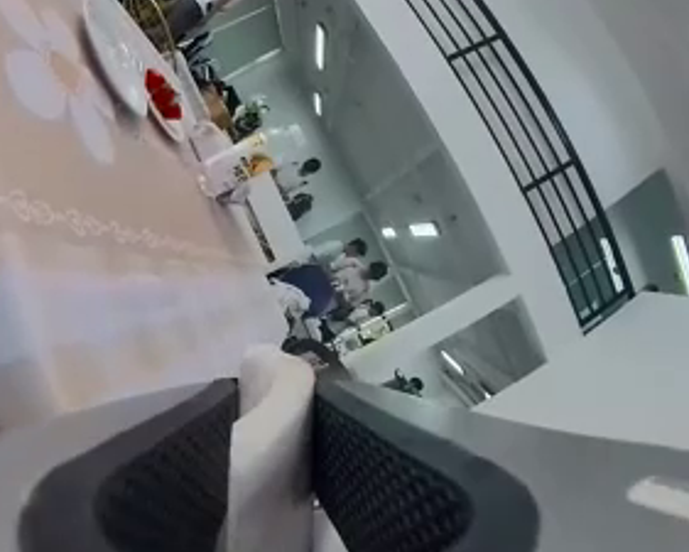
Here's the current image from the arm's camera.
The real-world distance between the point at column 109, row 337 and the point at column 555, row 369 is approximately 3.90 metres.
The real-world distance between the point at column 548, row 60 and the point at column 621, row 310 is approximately 2.69 metres.
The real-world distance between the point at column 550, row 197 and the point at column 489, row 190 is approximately 0.73 metres.
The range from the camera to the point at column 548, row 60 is 3.31 metres.
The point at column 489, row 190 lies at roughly 3.35 metres from the camera.
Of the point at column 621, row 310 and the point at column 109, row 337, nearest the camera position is the point at column 109, row 337.
